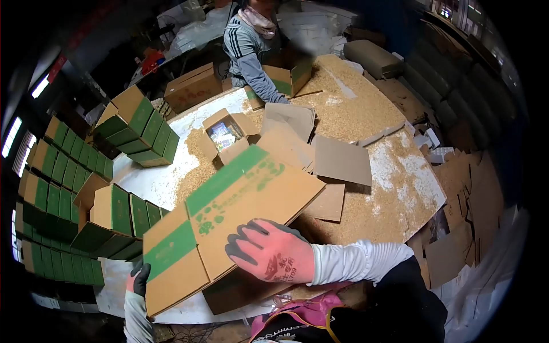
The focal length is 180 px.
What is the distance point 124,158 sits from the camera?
1.016 metres

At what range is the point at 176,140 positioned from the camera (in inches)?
37.44

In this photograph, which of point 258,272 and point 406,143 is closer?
point 258,272

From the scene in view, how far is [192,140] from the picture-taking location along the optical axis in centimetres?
92.2

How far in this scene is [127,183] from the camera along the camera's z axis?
3.059ft

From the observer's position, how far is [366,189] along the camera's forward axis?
2.134 feet

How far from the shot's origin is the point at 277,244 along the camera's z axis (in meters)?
0.216

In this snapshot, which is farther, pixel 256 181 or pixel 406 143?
pixel 406 143

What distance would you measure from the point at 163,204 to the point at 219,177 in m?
0.583

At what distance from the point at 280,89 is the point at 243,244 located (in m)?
0.909

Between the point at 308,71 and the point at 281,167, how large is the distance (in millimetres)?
851

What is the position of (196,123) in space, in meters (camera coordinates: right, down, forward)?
(-0.442, -0.282, 1.015)

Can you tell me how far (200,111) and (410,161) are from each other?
1.277 m

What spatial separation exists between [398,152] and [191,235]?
3.029 ft

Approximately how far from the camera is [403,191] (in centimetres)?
61.1

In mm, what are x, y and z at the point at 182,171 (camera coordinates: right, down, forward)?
(-453, 16, 872)

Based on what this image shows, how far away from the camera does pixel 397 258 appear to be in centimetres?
22.1

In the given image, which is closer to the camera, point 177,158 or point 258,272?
point 258,272

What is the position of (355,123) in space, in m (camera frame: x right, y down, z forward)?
(0.403, -0.206, 0.712)

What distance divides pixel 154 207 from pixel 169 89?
64.63 inches

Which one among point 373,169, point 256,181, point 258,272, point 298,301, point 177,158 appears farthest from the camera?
point 177,158

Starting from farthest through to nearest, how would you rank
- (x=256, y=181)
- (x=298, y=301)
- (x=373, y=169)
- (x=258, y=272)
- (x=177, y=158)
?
(x=177, y=158)
(x=373, y=169)
(x=298, y=301)
(x=256, y=181)
(x=258, y=272)

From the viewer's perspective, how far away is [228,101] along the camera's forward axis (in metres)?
1.057
